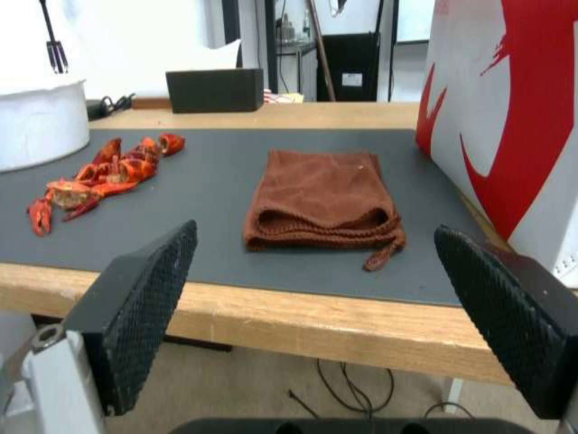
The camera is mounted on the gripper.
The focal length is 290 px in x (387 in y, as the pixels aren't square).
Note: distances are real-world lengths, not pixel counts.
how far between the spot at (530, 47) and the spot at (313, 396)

40.1 inches

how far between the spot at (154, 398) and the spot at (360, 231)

45.4 inches

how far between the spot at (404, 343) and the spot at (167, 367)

49.2 inches

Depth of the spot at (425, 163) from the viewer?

15.3 inches

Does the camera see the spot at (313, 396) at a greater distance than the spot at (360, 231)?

Yes

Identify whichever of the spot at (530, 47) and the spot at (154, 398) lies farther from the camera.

The spot at (154, 398)

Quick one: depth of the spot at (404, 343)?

6.7 inches

